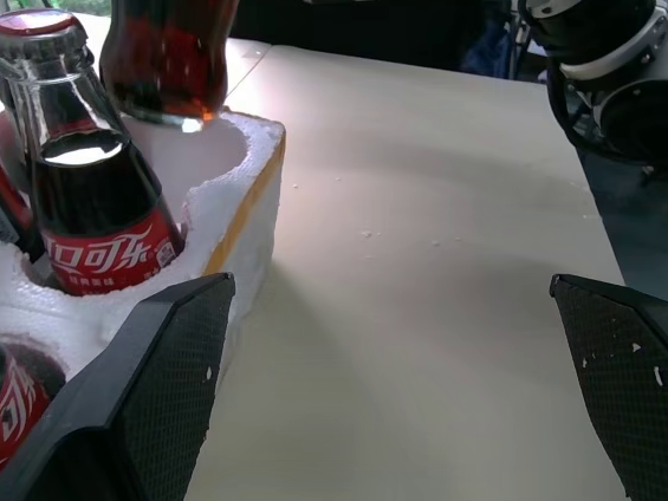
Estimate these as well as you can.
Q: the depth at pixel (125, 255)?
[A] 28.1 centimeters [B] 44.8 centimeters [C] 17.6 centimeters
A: [C] 17.6 centimeters
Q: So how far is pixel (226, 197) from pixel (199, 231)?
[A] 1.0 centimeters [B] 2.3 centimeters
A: [B] 2.3 centimeters
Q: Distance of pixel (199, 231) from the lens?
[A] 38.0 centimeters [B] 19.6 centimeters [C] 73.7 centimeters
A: [B] 19.6 centimeters
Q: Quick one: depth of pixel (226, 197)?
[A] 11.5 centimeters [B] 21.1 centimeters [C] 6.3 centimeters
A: [B] 21.1 centimeters
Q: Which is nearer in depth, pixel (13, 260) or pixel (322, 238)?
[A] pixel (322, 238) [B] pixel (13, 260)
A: [B] pixel (13, 260)
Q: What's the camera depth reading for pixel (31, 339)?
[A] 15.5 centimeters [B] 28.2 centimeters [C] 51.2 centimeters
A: [A] 15.5 centimeters
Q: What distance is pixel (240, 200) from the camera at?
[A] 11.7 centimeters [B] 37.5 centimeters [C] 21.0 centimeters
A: [C] 21.0 centimeters
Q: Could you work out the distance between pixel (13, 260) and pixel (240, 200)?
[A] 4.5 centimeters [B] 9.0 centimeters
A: [B] 9.0 centimeters
